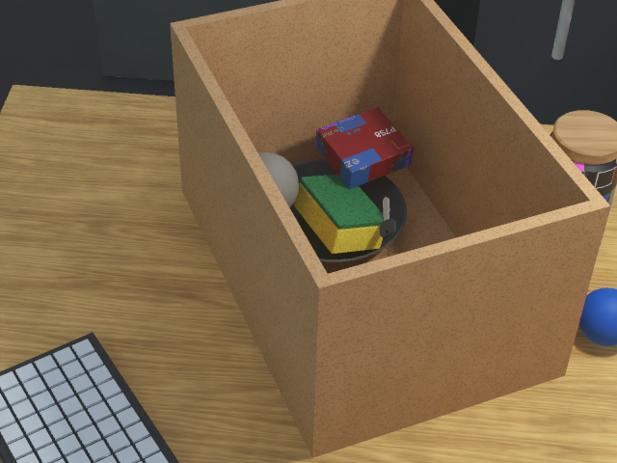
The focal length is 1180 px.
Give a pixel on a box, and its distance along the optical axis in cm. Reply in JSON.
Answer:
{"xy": [363, 148], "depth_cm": 122.9}

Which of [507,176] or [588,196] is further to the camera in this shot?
[507,176]

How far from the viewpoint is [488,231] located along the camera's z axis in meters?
0.949

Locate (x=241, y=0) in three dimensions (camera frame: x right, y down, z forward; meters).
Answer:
(-0.150, -0.516, 2.642)

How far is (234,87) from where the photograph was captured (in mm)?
1221

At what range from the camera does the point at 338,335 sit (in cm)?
94.9

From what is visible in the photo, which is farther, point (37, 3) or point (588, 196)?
point (37, 3)

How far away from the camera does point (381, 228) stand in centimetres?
118.4

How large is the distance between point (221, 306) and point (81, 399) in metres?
0.178

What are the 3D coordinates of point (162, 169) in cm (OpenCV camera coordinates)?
(-16.4, -7.0, 133.1)

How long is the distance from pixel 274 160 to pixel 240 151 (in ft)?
0.584

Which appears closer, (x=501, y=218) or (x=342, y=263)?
(x=501, y=218)

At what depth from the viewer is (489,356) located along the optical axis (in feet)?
3.458

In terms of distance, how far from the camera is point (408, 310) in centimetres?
96.2

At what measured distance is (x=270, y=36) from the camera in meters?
1.195

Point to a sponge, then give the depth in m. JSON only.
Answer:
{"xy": [339, 214], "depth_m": 1.180}

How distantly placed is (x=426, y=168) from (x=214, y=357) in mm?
325

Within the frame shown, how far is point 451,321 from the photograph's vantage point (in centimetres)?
99.6

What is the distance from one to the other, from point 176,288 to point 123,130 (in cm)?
26.4
